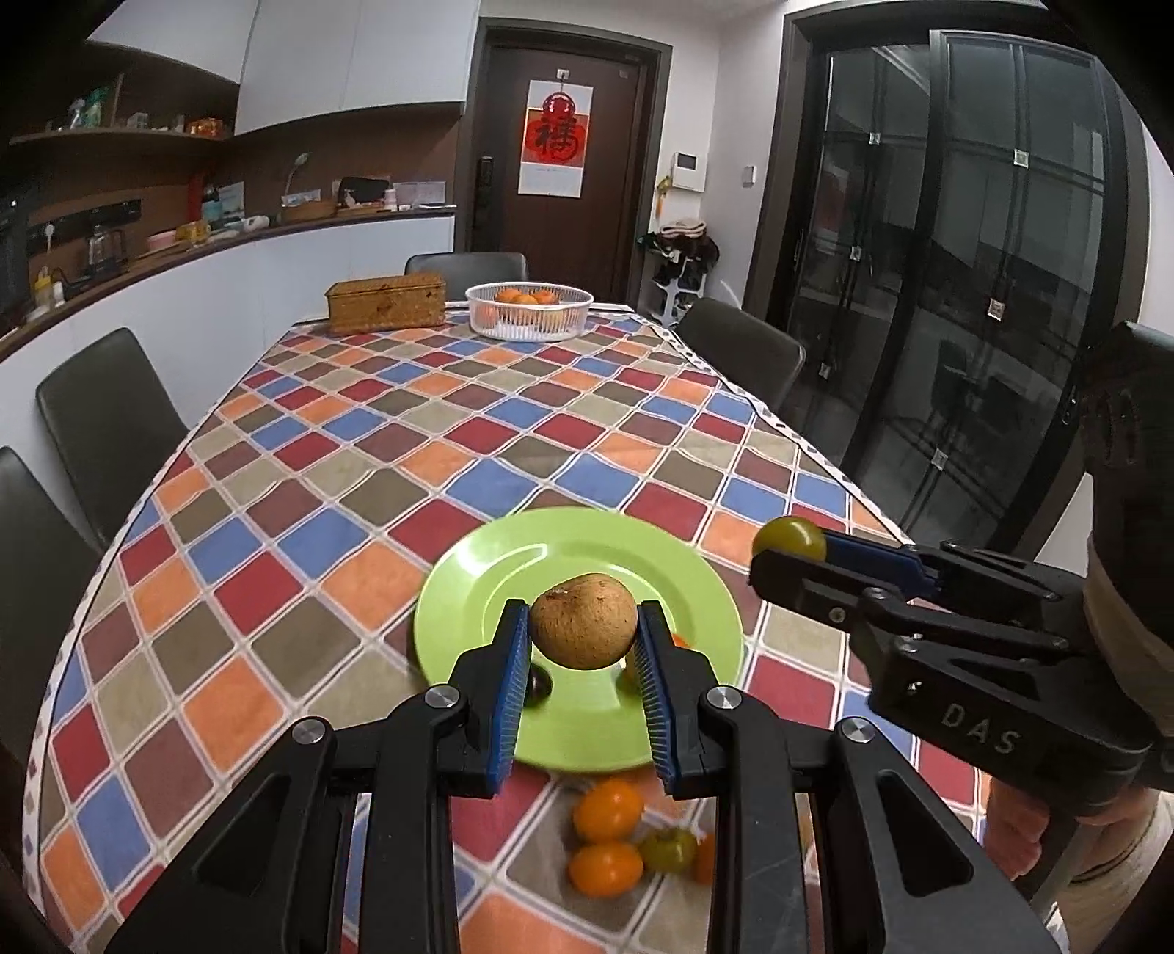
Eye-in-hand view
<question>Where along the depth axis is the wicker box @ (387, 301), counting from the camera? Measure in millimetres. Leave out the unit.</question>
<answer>795</answer>
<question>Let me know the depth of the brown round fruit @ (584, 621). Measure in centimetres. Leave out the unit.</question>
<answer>11</answer>
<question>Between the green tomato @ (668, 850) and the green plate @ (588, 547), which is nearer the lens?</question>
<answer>green tomato</answer>
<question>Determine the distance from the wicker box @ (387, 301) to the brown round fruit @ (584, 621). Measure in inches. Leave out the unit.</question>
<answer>36</answer>
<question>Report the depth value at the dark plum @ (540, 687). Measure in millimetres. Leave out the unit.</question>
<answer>239</answer>
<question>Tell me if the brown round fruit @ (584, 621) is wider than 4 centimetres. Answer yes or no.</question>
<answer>no</answer>
